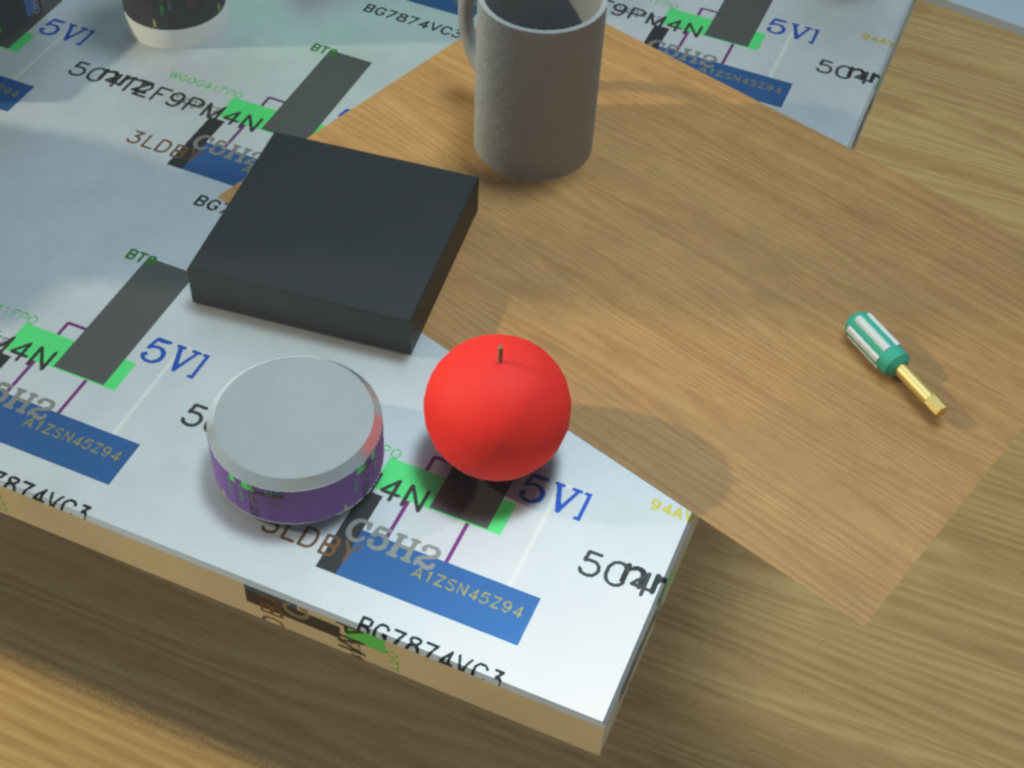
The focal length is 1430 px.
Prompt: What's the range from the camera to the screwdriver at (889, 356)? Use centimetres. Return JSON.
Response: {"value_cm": 75.9}

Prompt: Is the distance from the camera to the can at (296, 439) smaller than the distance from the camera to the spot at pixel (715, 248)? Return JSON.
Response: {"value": true}

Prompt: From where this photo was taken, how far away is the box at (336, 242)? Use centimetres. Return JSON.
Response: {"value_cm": 78.2}

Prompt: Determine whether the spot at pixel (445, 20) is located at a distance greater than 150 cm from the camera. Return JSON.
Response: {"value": false}

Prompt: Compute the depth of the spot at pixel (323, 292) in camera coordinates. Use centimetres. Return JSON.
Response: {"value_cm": 75.7}

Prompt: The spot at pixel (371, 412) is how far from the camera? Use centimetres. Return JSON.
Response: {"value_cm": 69.3}

